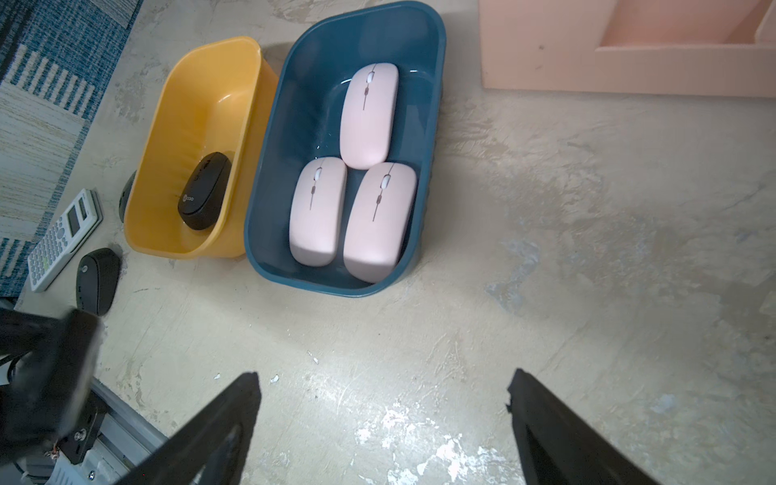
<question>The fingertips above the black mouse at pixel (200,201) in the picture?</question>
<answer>No.</answer>
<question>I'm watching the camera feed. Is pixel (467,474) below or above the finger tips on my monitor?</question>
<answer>Pixel (467,474) appears below the finger tips in the picture.</answer>
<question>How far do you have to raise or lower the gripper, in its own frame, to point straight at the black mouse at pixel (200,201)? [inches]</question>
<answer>Move 0.9 inches down.</answer>
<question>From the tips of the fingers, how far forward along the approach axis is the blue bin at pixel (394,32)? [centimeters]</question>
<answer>Close to 26.0 centimeters.</answer>
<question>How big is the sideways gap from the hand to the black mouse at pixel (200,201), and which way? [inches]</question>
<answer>9.1 inches to the left or so.</answer>
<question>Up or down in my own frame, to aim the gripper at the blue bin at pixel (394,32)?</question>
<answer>It's up in the gripper's frame.</answer>
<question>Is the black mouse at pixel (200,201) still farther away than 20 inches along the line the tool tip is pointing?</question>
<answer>No</answer>
